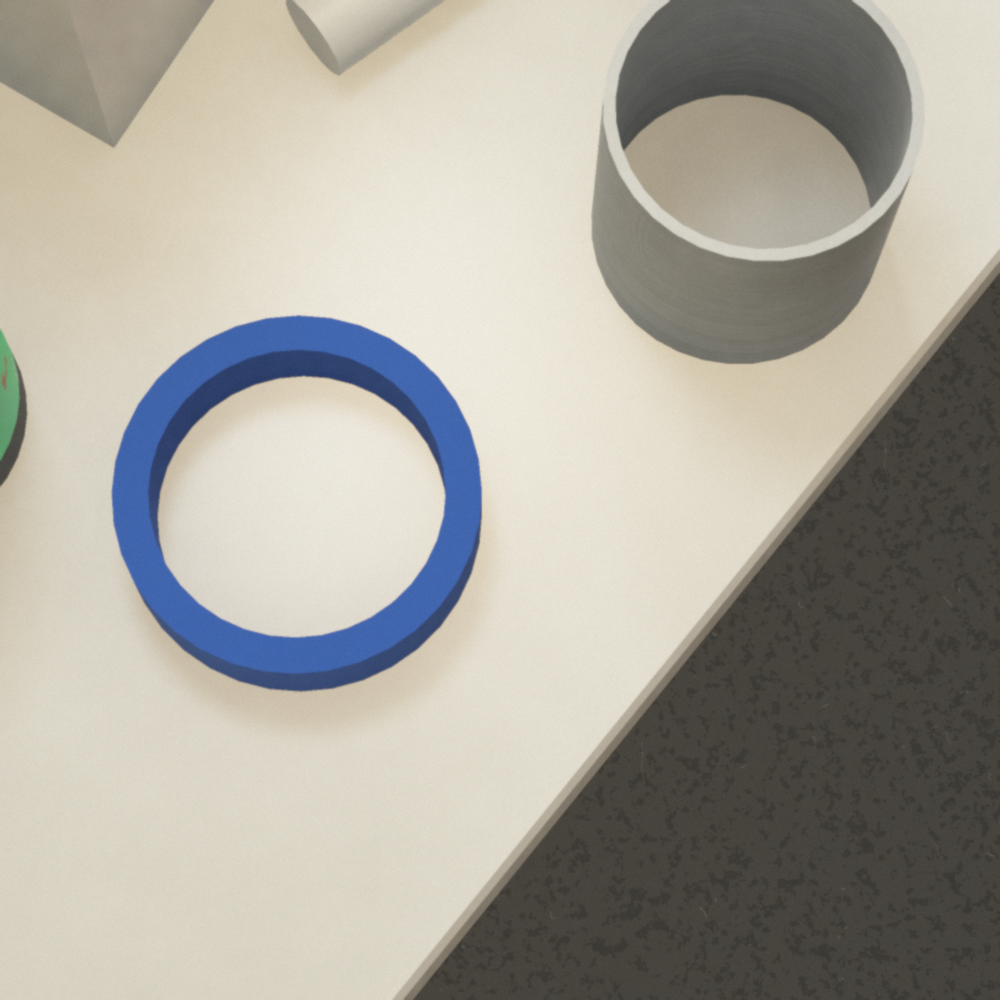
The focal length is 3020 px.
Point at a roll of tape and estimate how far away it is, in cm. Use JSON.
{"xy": [244, 369], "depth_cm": 78.8}
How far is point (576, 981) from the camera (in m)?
1.450
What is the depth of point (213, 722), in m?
0.781
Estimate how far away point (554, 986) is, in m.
1.449
